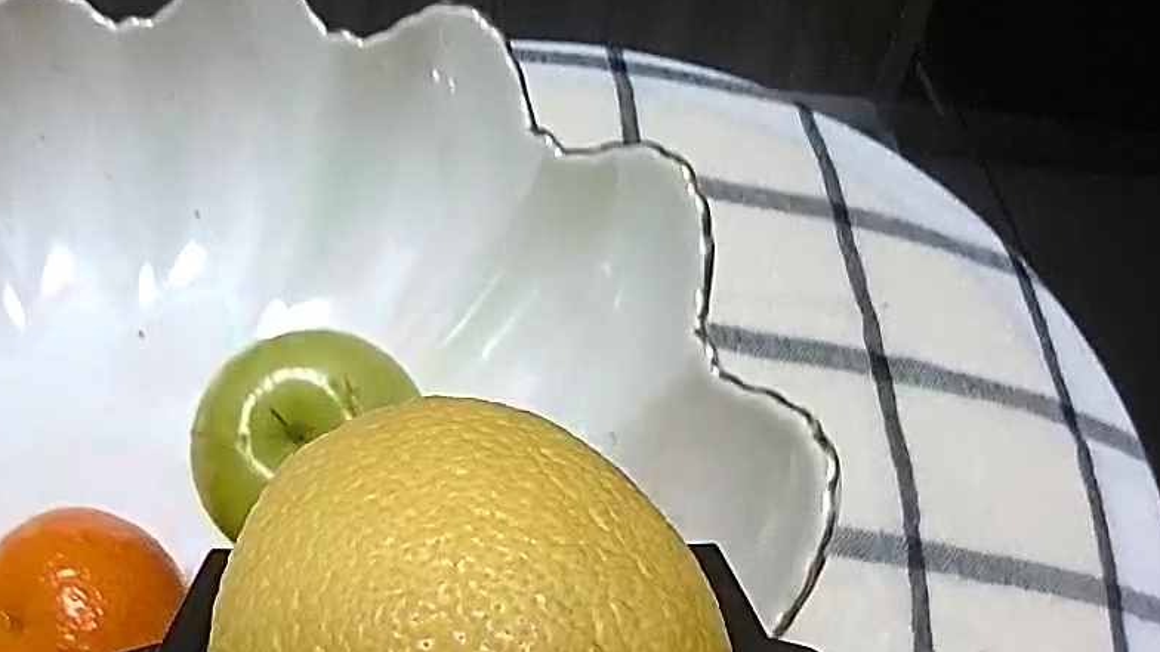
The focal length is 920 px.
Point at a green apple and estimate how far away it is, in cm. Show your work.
Position in the image: (295, 385)
Edges: (194, 478), (367, 342)
Apparent span = √((367 − 194)² + (478 − 342)²) = 220 px
Real span ≈ 4.2 cm
Depth = focal length × real span ÷ apparent span = 920 × 4.2 ÷ 220 = 17.6 cm
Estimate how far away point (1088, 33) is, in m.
0.498
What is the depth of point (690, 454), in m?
0.158
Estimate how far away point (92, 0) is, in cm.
77.1
